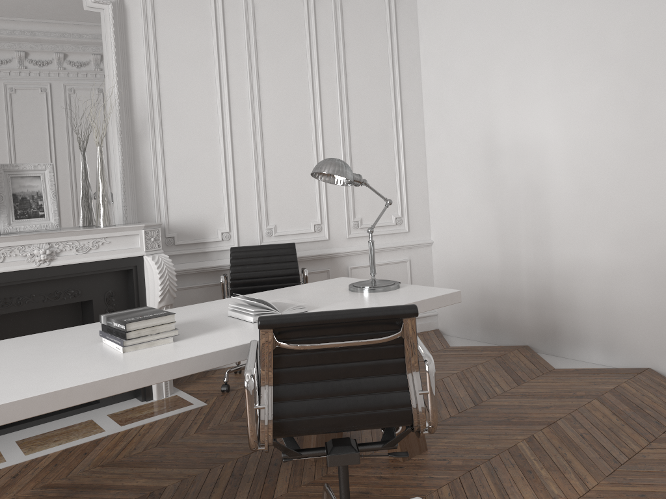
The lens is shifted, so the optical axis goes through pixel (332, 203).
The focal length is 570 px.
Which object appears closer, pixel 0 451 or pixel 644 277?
pixel 0 451

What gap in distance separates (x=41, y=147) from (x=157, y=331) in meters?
2.17

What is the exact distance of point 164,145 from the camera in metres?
4.20

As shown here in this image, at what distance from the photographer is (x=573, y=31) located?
13.1 ft

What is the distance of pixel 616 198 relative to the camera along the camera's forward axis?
385 cm

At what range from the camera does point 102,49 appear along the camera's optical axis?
3951 mm

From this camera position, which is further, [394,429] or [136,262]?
[136,262]

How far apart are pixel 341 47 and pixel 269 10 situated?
659mm

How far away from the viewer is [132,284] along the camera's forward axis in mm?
3696

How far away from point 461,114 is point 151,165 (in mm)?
2509

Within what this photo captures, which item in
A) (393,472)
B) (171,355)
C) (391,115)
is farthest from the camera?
(391,115)

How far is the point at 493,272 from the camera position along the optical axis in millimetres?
4629

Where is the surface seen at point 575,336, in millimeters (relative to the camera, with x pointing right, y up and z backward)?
(1740, -963, -4128)

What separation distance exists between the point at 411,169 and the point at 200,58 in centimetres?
200

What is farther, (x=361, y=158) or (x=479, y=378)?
(x=361, y=158)

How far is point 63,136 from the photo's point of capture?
3774mm

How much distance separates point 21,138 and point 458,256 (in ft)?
11.1

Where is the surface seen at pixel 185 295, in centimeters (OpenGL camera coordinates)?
(-109, -68, -424)

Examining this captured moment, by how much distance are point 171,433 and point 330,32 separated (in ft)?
10.6

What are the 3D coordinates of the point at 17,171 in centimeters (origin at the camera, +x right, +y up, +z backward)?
(-197, 19, -359)

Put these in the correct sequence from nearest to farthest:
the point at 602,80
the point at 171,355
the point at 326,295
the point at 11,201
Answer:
the point at 171,355 → the point at 326,295 → the point at 11,201 → the point at 602,80

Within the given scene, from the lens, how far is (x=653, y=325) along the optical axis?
12.2 feet

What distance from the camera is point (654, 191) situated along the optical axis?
3660 mm
